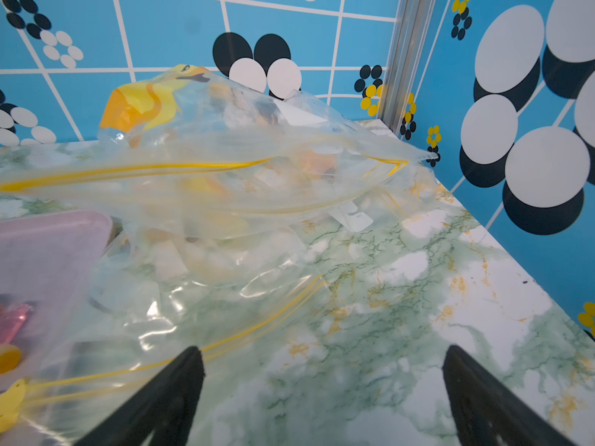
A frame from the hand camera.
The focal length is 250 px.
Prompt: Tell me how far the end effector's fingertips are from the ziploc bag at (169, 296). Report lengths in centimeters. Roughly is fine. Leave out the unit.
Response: 15

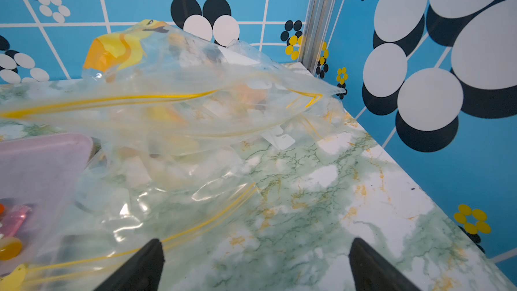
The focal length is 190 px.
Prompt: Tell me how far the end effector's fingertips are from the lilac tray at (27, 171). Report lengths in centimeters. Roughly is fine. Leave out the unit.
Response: 26

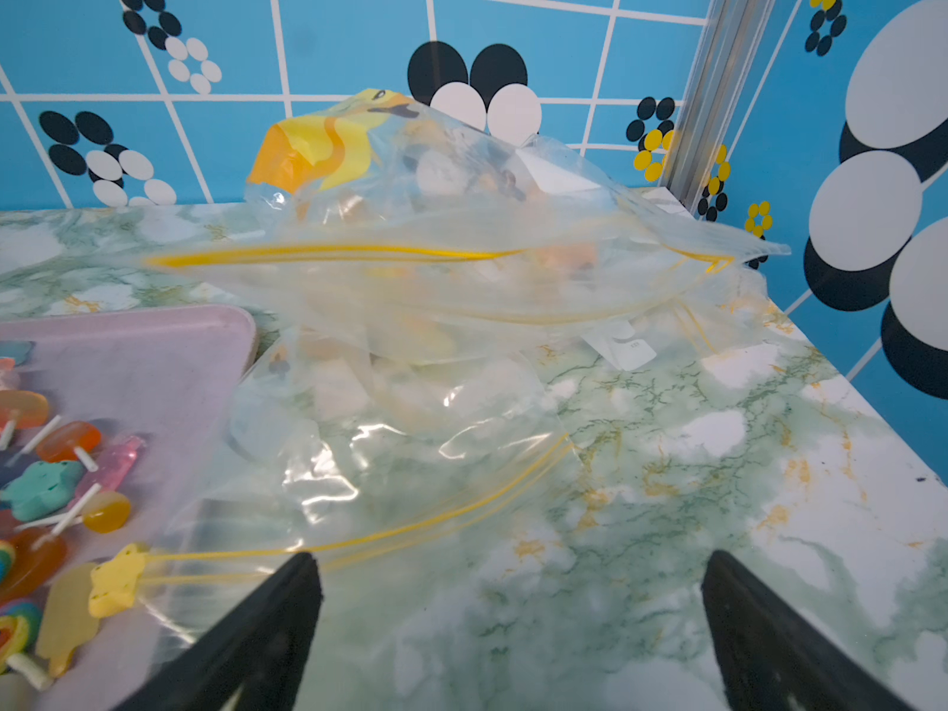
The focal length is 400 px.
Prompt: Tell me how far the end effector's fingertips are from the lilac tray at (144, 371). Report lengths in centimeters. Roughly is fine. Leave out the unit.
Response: 24

